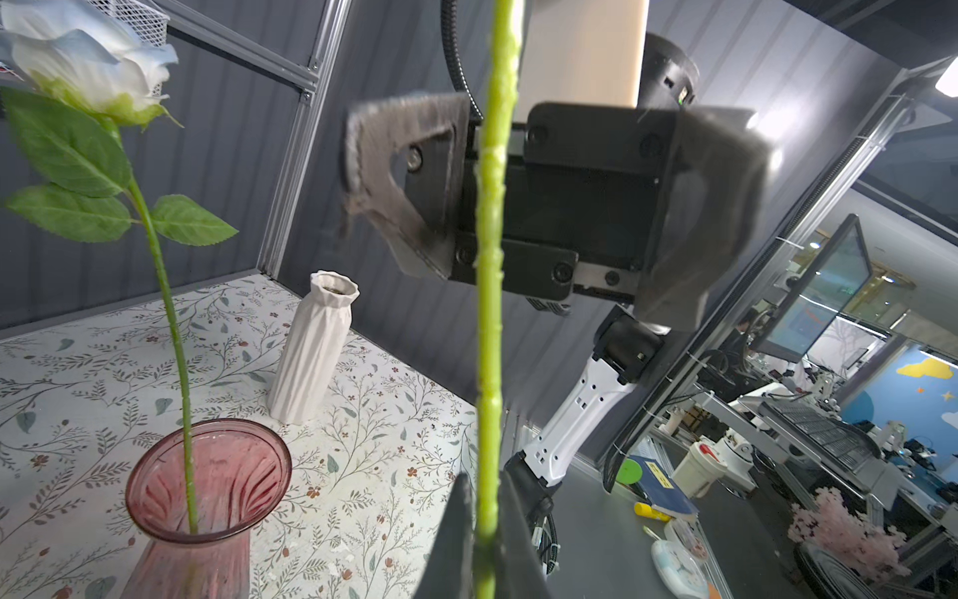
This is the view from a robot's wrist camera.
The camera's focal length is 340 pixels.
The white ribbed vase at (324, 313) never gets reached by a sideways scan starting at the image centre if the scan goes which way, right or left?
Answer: right
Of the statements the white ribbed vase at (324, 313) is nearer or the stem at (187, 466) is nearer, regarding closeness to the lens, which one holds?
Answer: the stem is nearer
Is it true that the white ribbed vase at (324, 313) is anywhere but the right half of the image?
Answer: yes
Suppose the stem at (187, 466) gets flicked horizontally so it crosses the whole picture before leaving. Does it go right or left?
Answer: right
